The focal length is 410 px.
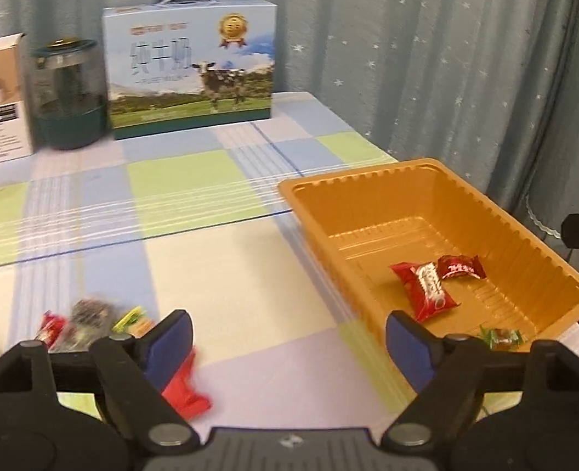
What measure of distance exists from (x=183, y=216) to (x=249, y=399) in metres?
0.241

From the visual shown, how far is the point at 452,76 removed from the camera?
107.5 cm

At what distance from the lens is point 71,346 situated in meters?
0.280

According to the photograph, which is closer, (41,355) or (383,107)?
(41,355)

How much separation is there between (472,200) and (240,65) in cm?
41.8

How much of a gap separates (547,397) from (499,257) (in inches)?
14.50

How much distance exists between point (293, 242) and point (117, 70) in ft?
1.239

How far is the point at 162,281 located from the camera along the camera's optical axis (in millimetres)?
378

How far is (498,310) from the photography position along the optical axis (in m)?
0.368

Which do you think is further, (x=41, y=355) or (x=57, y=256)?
(x=57, y=256)

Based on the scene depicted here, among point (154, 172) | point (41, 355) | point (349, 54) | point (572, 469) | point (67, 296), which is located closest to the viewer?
point (572, 469)

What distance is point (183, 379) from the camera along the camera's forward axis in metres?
0.273

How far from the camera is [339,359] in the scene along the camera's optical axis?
0.323 meters

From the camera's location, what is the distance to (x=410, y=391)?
299 millimetres

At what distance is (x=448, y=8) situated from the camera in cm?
94.4

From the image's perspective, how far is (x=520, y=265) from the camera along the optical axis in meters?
0.367

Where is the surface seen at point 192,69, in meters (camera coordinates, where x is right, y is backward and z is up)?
(-0.152, -0.591, 0.258)

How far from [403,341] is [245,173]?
0.446 metres

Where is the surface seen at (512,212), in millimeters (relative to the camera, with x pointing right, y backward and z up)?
(876, -1436, 84)

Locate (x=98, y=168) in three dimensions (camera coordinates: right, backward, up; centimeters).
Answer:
(-26.9, -52.8, 9.2)

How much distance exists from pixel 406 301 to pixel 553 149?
1127 millimetres

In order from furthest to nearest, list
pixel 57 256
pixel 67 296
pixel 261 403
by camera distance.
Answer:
pixel 57 256
pixel 67 296
pixel 261 403

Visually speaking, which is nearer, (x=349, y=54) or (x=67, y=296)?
(x=67, y=296)
